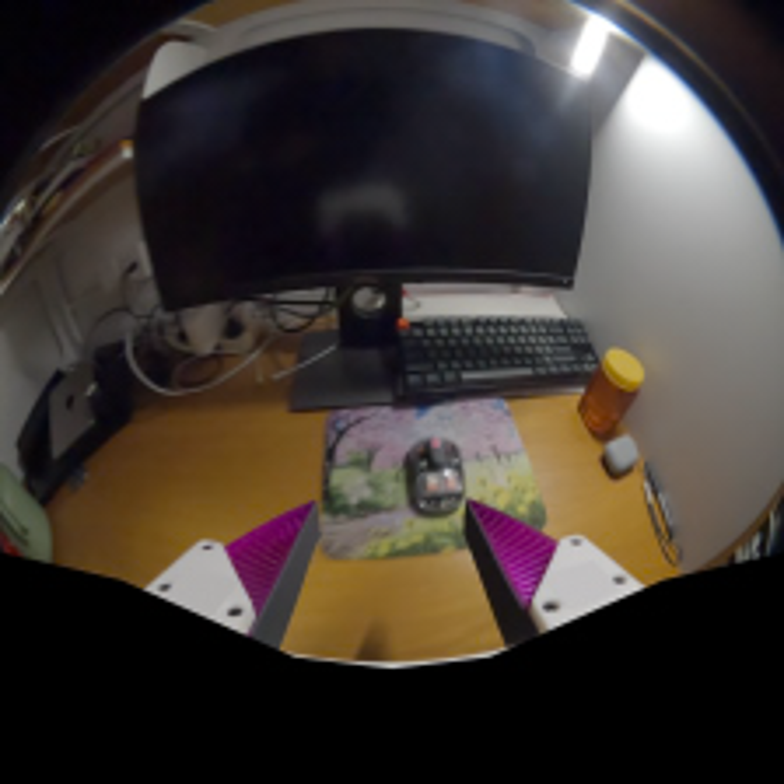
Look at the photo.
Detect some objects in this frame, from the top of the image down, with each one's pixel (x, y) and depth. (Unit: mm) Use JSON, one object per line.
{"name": "black keyboard", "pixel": [435, 355], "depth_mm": 433}
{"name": "orange bottle", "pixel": [617, 379], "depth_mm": 335}
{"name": "black computer mouse", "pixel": [435, 477], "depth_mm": 329}
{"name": "floral mouse pad", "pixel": [365, 488], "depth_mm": 351}

